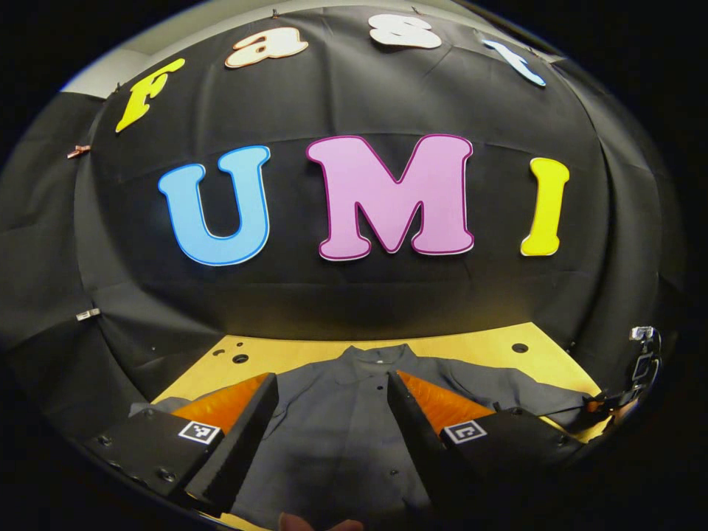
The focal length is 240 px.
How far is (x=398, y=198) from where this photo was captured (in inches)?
18.97

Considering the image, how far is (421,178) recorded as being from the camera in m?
0.462

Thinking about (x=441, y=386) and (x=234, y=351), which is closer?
(x=441, y=386)

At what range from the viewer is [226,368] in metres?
0.551

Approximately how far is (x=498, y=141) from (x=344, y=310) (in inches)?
25.04

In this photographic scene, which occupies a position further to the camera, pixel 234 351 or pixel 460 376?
pixel 234 351

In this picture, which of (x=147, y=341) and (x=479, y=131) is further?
(x=147, y=341)

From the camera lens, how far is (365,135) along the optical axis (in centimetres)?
43.4

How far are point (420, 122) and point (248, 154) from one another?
0.396 metres

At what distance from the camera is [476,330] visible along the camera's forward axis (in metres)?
0.635

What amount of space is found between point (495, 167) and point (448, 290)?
1.217ft

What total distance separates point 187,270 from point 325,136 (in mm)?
548

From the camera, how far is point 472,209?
0.482m

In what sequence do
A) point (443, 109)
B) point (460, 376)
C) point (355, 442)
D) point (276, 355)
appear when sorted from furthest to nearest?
point (276, 355)
point (460, 376)
point (443, 109)
point (355, 442)

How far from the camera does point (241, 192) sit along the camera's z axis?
1.577 feet

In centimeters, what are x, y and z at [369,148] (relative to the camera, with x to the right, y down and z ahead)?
(3.7, -28.0, 44.3)

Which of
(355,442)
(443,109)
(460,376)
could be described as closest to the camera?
(355,442)

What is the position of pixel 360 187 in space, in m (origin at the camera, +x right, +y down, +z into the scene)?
(0.016, -0.187, 0.476)

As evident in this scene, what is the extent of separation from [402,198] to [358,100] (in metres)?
0.275

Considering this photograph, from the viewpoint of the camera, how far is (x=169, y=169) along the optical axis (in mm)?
441

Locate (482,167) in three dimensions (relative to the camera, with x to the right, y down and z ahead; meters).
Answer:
(0.301, -0.254, 0.443)

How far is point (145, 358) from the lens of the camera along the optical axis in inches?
21.91

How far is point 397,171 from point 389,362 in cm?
52.2
